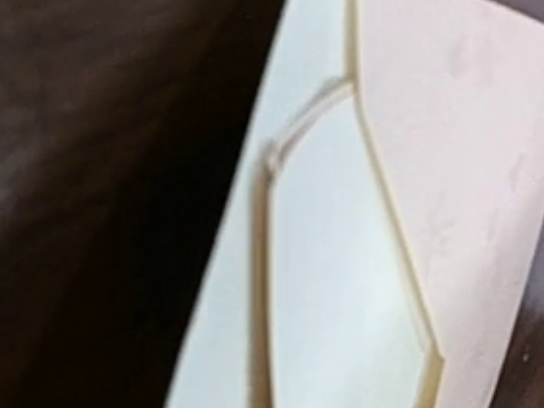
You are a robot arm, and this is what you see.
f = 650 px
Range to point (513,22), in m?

0.126 meters.

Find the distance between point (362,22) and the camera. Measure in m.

0.082 meters.

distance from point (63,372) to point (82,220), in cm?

1.6 centimeters.

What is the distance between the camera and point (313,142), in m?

0.079 meters.

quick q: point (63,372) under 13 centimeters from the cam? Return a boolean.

True

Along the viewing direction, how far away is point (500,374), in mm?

190 millimeters.

